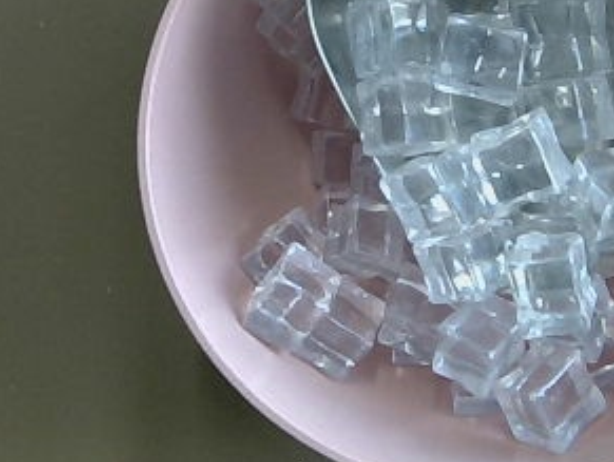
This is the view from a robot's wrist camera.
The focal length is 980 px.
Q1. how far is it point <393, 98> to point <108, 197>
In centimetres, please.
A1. approx. 14.9 cm

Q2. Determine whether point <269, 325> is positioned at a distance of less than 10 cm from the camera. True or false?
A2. false

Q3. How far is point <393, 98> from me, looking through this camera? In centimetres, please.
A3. approx. 28.7 cm

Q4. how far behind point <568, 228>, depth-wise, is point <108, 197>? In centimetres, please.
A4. approx. 10.9 cm

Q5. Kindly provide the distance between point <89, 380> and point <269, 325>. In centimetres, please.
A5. approx. 11.4 cm

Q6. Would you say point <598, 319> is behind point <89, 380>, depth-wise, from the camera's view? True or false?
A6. false

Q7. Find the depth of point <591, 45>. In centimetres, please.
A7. approx. 27.8 cm

